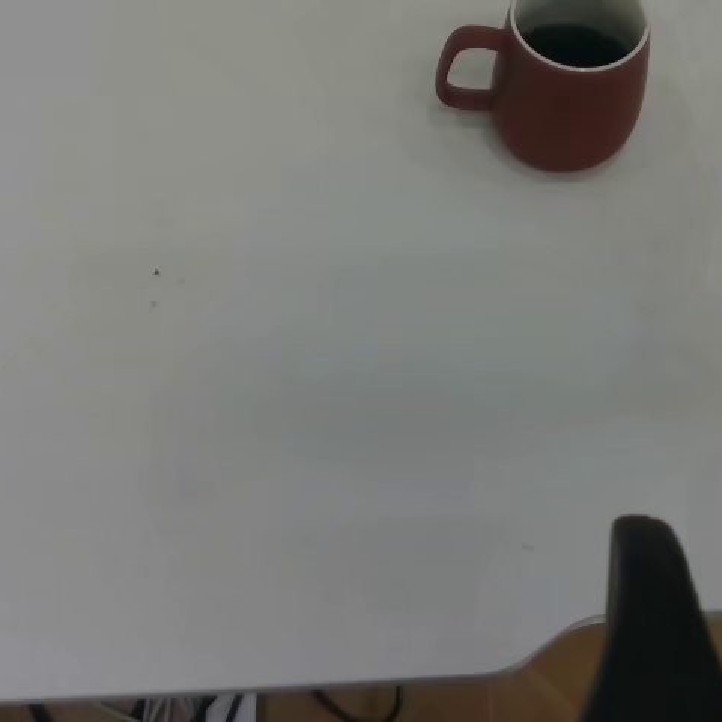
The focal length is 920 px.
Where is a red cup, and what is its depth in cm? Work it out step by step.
Location: (561, 116)
Edge pixels: (436, 85), (644, 85)
Span in pixels = 644 − 436 = 208 px
Physical span ≈ 13.1 cm
Distance = focal length × physical span ÷ span in pixels = 920 × 13.1 ÷ 208 = 57.9 cm
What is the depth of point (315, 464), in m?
0.487
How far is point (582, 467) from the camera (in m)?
0.492
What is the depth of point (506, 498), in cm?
48.3
